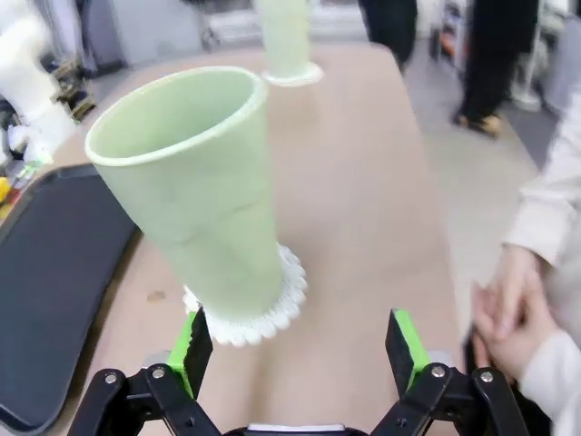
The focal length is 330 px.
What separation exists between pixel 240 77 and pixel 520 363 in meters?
0.301

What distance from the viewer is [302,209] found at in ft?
1.002

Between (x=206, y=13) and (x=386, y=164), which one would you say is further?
(x=206, y=13)

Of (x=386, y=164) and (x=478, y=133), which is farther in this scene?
(x=478, y=133)

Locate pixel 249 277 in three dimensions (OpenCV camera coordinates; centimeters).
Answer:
(-2.5, 2.9, 19.5)

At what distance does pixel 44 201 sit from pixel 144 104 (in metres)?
0.332

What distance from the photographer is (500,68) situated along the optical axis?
4.833 ft

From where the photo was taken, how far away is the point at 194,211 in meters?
0.135

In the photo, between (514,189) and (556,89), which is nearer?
(514,189)

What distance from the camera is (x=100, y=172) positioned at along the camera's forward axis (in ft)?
0.391

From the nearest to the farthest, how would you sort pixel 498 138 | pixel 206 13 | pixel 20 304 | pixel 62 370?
pixel 62 370
pixel 20 304
pixel 498 138
pixel 206 13

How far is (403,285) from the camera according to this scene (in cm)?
24.2

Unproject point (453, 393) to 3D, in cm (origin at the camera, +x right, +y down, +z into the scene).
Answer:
(5.1, 5.2, 8.6)

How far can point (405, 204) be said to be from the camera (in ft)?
0.972

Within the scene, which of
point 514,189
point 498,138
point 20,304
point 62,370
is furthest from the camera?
point 498,138

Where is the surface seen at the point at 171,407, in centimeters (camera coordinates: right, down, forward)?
(-3.3, 4.9, 7.7)

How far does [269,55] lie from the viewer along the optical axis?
492mm

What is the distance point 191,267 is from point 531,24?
1.943 meters

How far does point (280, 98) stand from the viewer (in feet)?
1.518

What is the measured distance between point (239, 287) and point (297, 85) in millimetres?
395

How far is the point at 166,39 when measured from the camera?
11.429 ft

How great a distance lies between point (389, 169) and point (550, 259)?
19.3 centimetres

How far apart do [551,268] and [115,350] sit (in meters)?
0.411
